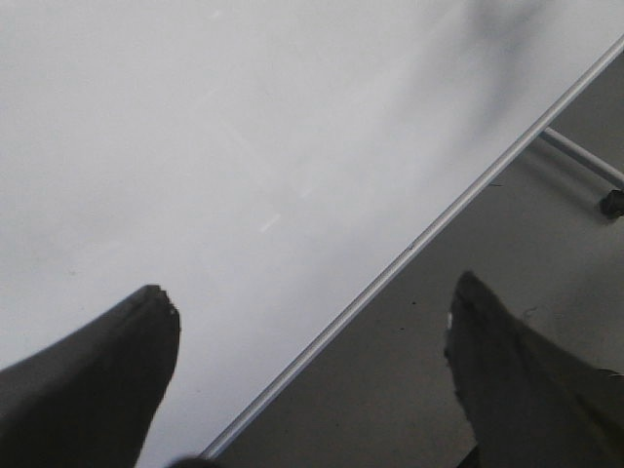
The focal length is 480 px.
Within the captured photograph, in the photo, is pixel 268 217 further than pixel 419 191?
No

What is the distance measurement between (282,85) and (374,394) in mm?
920

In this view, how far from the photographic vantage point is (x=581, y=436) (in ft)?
0.22

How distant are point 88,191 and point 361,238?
0.821 feet

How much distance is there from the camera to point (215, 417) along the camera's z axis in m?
0.45

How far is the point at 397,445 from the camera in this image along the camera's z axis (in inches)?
41.59

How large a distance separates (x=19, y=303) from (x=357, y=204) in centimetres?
28.0

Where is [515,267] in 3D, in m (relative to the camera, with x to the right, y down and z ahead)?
(0.499, 0.136, 1.186)

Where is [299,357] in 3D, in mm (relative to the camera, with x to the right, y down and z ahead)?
(-13, 145, 480)

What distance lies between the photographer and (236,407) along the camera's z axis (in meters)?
0.46

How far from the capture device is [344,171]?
43.2 centimetres

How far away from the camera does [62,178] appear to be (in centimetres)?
31.1

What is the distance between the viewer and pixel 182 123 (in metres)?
0.34

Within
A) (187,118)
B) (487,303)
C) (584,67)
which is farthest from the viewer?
(584,67)

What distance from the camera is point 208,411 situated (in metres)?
0.44

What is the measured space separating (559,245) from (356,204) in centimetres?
94.1

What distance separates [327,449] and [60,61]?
101.8cm

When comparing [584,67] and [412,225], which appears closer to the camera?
[412,225]

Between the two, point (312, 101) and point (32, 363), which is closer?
point (32, 363)

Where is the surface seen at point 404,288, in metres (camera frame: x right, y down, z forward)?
(0.230, 0.191, 1.204)

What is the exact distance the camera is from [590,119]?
1.33m

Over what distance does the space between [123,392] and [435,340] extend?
3.727 ft

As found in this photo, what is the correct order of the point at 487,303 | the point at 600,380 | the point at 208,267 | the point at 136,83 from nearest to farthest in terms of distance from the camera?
the point at 600,380 → the point at 487,303 → the point at 136,83 → the point at 208,267
